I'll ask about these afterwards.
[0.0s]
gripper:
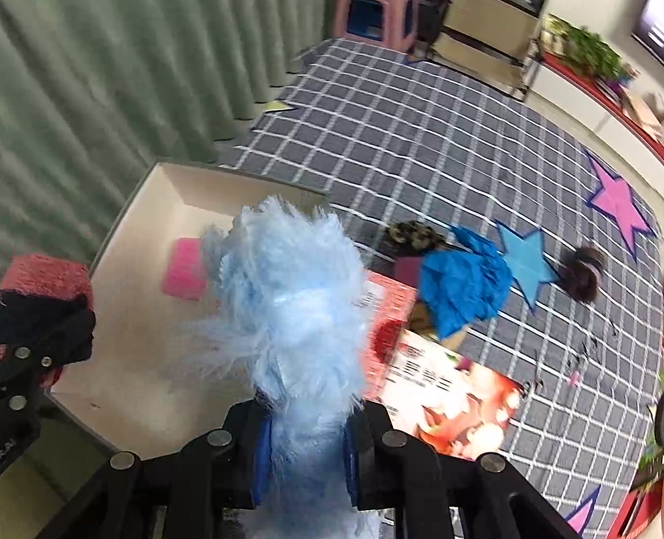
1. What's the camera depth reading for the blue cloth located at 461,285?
273mm.
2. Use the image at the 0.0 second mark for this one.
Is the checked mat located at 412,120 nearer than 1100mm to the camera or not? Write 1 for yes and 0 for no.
1
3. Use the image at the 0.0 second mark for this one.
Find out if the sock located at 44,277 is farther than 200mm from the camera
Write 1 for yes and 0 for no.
0
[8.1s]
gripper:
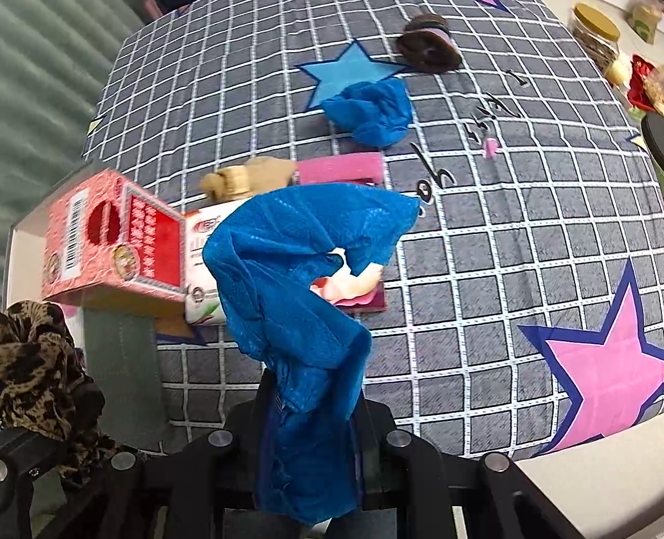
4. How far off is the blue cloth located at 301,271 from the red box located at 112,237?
138mm.
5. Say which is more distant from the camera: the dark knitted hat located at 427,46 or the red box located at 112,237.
The dark knitted hat.
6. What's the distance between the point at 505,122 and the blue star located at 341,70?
192mm.
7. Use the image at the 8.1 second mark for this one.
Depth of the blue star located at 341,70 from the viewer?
327mm.
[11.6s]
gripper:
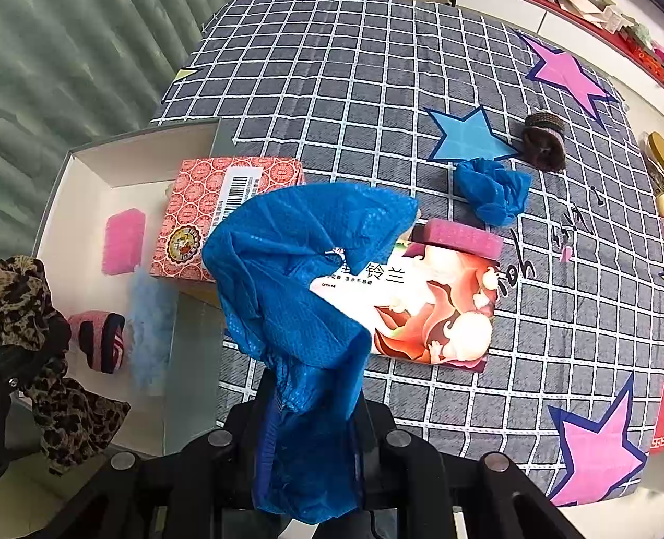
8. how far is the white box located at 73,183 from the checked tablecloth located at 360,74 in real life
387mm.
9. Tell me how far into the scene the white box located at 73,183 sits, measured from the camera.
274mm.
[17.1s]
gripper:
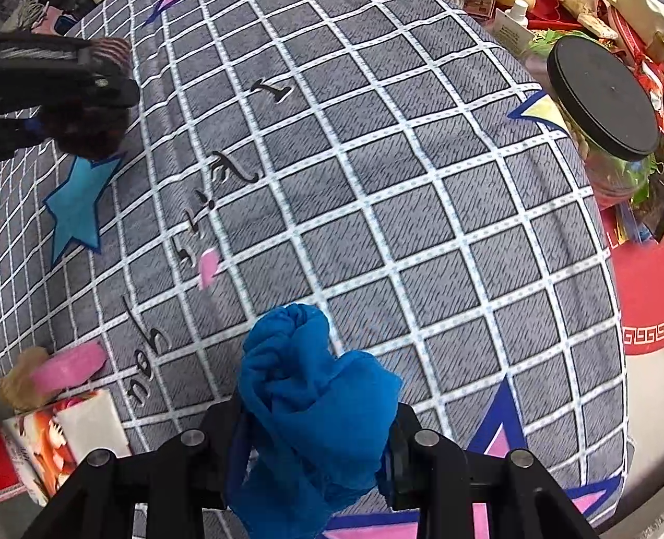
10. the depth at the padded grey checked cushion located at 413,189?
174mm.
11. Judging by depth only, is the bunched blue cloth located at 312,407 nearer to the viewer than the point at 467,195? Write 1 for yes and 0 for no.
1
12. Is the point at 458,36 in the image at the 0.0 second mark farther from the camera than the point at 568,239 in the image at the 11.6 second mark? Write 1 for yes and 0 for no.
1
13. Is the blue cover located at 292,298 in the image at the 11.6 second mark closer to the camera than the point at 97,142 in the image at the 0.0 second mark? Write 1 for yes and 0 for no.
1
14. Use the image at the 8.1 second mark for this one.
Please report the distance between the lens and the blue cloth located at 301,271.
100mm.
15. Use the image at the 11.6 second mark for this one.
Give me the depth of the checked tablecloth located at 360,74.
378mm.
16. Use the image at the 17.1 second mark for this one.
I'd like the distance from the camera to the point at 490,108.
167mm.
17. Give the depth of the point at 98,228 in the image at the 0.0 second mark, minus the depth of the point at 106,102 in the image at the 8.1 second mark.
346mm.
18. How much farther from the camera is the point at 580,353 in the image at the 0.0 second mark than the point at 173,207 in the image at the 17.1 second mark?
137mm.
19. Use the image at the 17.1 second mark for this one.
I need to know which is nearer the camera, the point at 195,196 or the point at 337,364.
The point at 337,364.
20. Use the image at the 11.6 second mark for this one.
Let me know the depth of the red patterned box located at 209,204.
168mm.
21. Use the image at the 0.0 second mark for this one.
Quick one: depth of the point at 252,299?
79mm.
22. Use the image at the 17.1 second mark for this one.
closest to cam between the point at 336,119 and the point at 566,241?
The point at 566,241.
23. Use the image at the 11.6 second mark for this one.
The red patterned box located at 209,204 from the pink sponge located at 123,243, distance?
213mm.
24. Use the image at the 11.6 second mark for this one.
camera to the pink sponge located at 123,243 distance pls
305mm.
